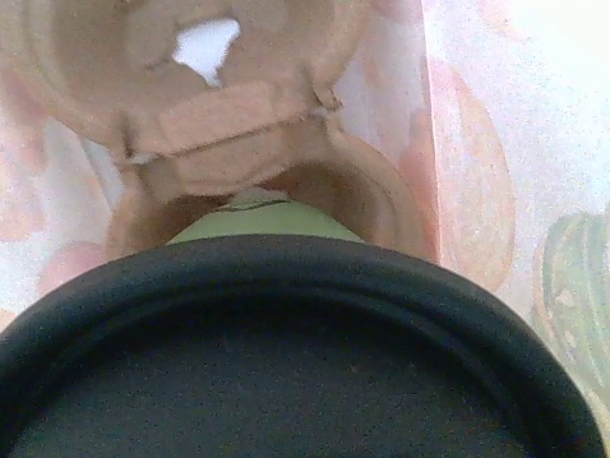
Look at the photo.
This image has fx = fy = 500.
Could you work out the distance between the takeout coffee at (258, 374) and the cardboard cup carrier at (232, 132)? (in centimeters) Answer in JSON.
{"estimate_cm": 10}

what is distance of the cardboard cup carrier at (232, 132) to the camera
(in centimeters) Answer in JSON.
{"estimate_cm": 14}

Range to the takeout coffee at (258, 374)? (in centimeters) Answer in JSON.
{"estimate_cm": 5}

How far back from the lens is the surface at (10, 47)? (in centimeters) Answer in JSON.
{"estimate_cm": 14}

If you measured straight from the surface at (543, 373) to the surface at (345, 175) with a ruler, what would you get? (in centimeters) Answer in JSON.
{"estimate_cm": 10}

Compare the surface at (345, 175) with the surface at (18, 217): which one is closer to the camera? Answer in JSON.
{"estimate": "surface at (345, 175)"}

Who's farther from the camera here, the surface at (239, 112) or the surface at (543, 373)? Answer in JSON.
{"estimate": "surface at (239, 112)"}

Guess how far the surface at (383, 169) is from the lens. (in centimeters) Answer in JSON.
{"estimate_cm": 15}

